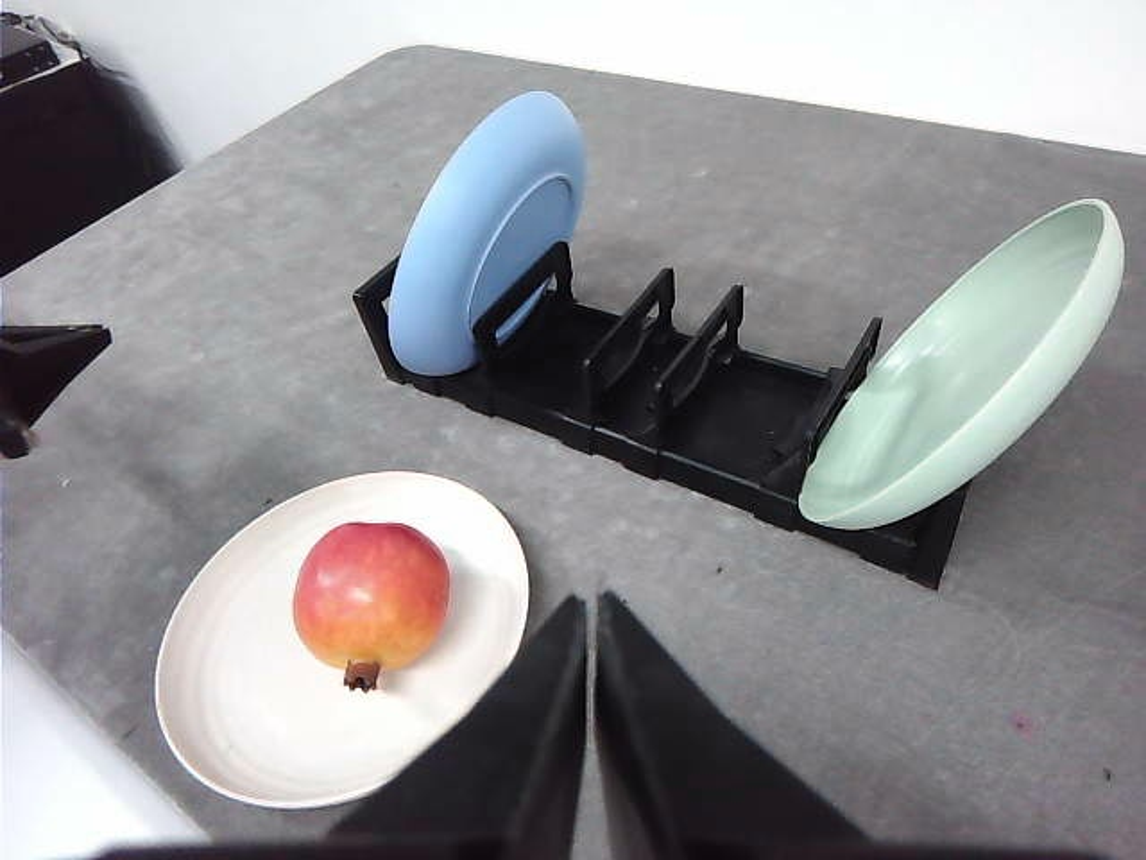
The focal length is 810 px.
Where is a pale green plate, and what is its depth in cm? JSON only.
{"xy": [976, 368], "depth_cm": 44.3}
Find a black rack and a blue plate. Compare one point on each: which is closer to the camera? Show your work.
Black rack: at (709, 416), depth ≈ 52.9 cm
Blue plate: at (504, 197), depth ≈ 46.1 cm
Compare the depths: 46.1 < 52.9
Closer: blue plate
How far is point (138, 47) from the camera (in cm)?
141.8
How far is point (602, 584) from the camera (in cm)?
46.0
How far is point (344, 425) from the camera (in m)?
0.58
